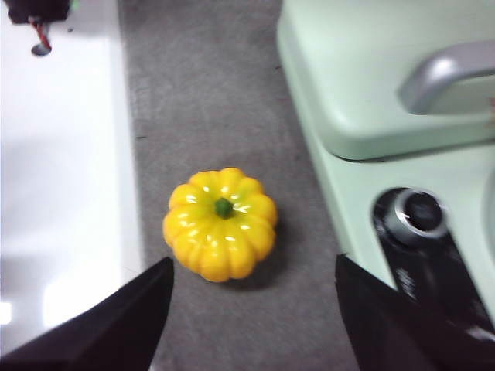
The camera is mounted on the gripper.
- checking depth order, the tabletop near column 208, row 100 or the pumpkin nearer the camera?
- The pumpkin.
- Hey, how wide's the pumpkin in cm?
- 7.6 centimeters.
